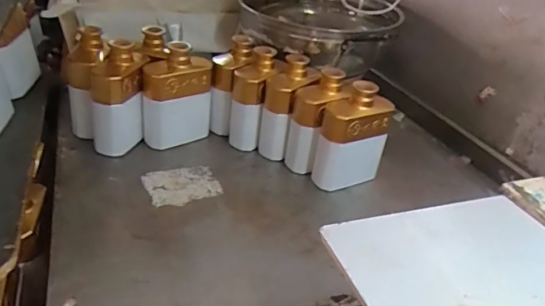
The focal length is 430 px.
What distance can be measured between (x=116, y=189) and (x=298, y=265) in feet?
0.951

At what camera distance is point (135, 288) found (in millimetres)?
485

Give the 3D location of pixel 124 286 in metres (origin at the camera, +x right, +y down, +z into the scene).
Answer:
(-0.166, 0.151, 0.484)

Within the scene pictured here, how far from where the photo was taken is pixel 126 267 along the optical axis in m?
0.511

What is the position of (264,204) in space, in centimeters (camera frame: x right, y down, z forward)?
(-1.1, 7.6, 63.8)

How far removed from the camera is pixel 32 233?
0.570 metres

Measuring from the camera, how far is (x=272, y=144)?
0.703m

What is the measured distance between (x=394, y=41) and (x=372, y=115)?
0.250 metres

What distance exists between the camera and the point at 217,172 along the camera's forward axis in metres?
0.682

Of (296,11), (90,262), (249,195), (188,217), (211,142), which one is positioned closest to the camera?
(90,262)

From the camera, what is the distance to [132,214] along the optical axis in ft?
1.912

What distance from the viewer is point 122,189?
2.054 feet

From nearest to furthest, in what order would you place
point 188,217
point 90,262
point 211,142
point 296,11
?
1. point 90,262
2. point 188,217
3. point 211,142
4. point 296,11

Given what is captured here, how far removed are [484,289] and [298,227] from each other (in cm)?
23.1

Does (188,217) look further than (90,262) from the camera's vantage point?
Yes

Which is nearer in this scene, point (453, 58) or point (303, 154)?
point (303, 154)

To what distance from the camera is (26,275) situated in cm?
57.7

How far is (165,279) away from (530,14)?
658 mm

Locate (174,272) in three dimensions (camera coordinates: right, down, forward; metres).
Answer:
(-0.116, 0.142, 0.511)

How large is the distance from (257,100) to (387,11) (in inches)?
12.34

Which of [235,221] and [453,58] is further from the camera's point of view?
[453,58]

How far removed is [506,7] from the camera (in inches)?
27.57

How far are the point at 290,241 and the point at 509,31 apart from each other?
50.2 centimetres
